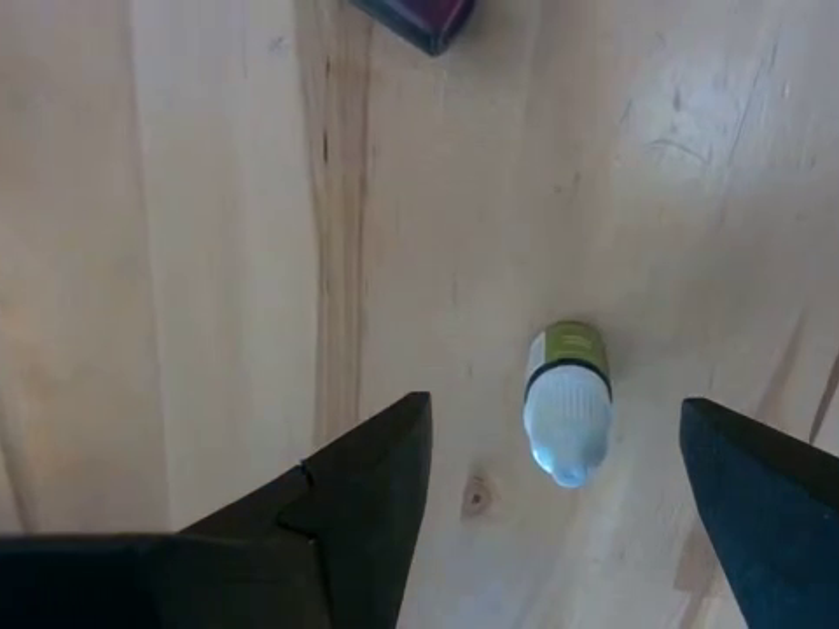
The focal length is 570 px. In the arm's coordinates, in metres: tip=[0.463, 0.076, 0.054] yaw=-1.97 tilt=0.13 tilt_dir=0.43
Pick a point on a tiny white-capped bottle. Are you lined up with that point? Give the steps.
Tiny white-capped bottle: at (568, 411)
Where the gripper would land: (559, 418)
Offset right in the image ≈ 0.002 m
Offset up in the image ≈ 0.002 m
Image right, in the arm's axes = (cos(yaw), sin(yaw)) = (cos(-1.97), sin(-1.97)) = (-0.389, -0.921)
Image up, in the arm's axes = (-sin(yaw), cos(yaw)) = (0.921, -0.389)
Move = offset right * image right + offset up * image up = 0.002 * (-0.389, -0.921) + 0.002 * (0.921, -0.389) = (0.001, -0.003) m
Goal = tip + move = (0.463, 0.076) + (0.001, -0.003) = (0.464, 0.073) m
Length of the move = sqrt(0.001^2 + (-0.003)^2) = 0.003 m
Lined up (within 0.02 m)? 0.003 < 0.02, so yes
